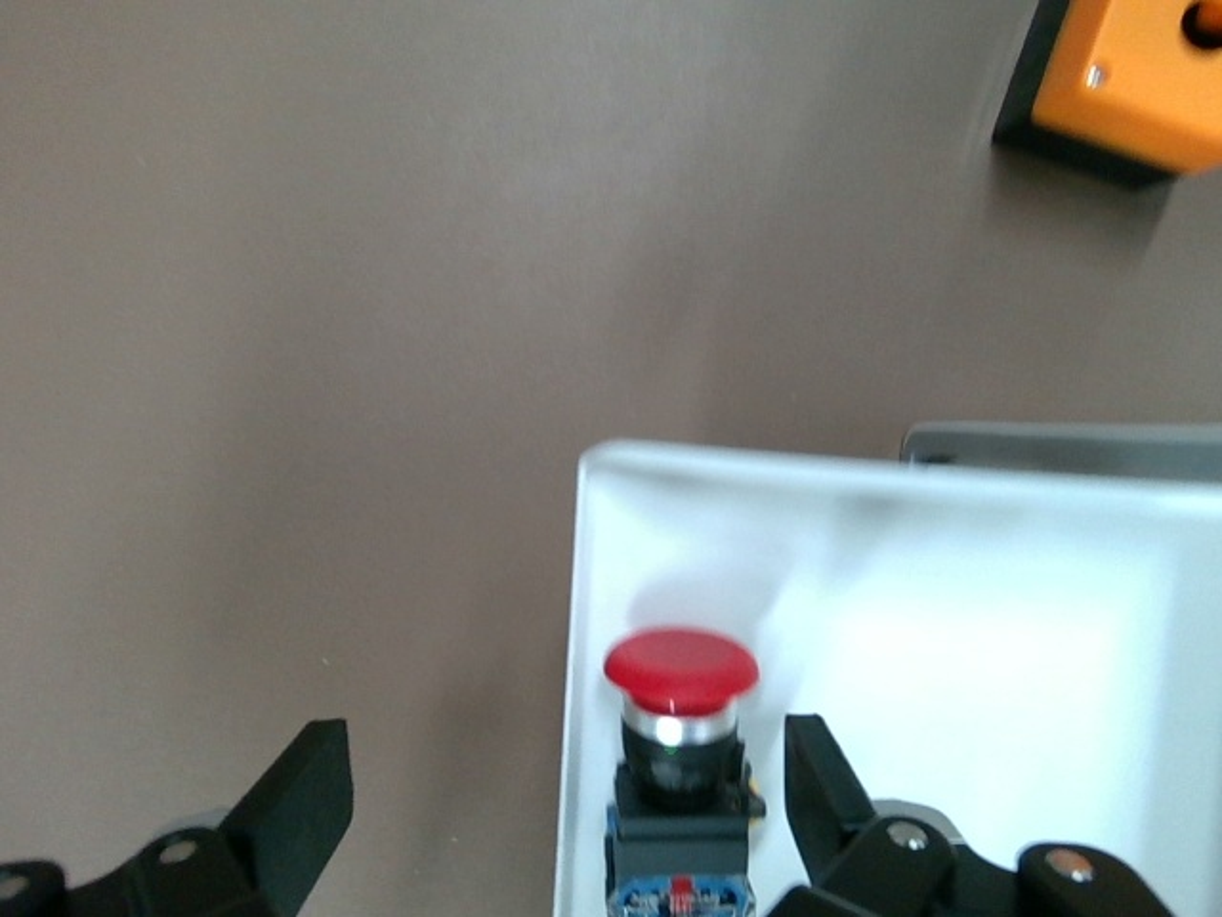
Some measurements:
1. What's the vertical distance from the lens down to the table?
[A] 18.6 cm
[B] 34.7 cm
[B] 34.7 cm
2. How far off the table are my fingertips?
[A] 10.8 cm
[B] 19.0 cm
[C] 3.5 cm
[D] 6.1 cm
[B] 19.0 cm
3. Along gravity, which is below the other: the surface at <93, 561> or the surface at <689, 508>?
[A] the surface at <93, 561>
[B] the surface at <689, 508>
[A] the surface at <93, 561>
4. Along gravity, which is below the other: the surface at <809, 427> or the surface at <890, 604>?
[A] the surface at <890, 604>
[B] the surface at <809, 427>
[B] the surface at <809, 427>
